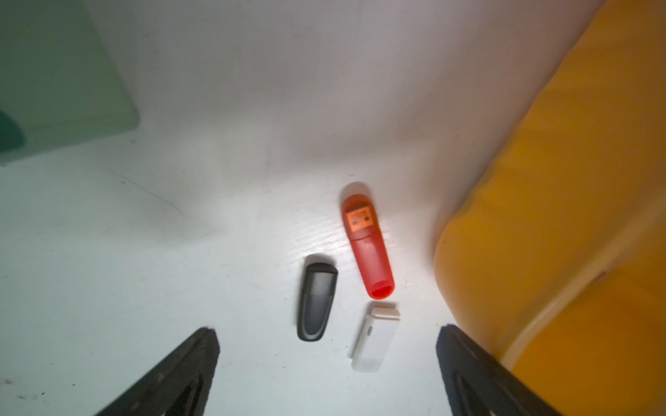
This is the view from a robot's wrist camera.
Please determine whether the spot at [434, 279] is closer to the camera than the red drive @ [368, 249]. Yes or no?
no
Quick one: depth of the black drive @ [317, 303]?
0.135 m
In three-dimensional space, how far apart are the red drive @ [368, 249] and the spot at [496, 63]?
0.095 m
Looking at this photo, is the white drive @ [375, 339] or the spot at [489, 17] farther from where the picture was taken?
the white drive @ [375, 339]
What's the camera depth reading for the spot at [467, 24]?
0.091 m
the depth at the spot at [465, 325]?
0.095 m
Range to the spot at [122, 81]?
0.089 m
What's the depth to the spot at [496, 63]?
0.098 m
